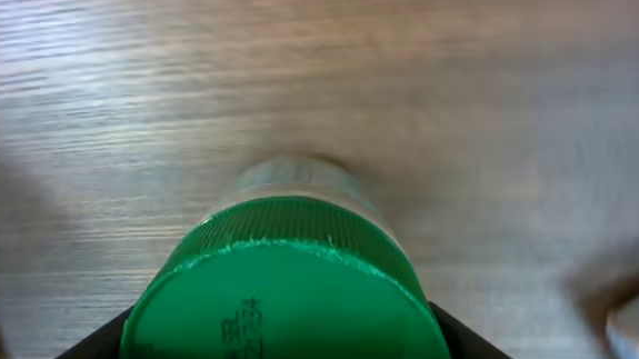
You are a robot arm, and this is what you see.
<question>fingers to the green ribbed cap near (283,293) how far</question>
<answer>33 mm.</answer>
